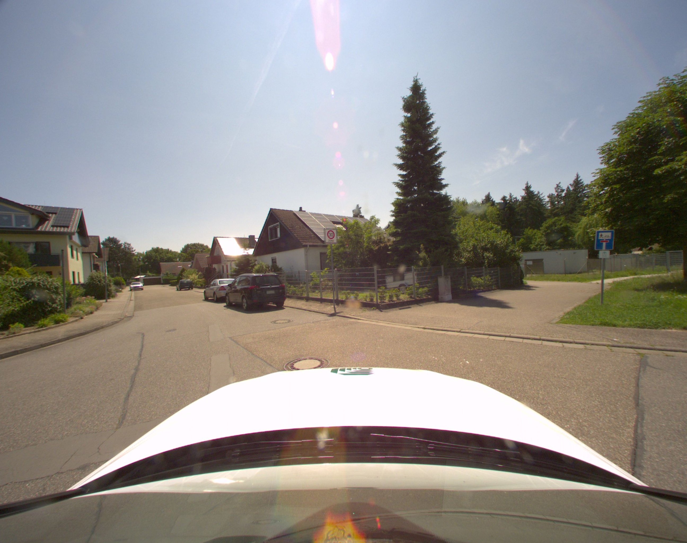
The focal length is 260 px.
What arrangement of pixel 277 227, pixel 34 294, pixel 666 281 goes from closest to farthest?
pixel 34 294 → pixel 666 281 → pixel 277 227

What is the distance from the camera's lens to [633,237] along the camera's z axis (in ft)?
42.2

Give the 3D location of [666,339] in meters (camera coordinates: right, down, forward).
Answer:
(5.68, 1.23, 4.59)

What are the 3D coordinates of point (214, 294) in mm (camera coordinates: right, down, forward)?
(-8536, 1567, 16359)

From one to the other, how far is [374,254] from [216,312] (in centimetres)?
1067

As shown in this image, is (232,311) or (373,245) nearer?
(232,311)

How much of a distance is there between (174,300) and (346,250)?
45.7 feet

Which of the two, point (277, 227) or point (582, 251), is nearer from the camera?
point (277, 227)

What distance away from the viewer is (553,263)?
41845mm

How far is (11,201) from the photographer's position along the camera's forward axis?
74.4 ft

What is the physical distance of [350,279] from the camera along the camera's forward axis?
19.0m

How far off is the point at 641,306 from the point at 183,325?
13986mm

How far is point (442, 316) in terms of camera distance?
26.1 ft

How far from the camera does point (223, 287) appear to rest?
15.6 metres

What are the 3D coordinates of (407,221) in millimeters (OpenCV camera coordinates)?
(3669, -2953, 15858)

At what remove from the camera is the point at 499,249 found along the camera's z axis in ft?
61.8

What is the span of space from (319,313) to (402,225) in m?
9.37

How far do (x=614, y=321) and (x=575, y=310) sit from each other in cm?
189

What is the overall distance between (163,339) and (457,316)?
8282 millimetres

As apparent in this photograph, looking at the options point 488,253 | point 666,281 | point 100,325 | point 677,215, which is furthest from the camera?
point 488,253

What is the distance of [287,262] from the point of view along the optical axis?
21.8 metres

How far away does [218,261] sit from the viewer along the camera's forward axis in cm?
3759
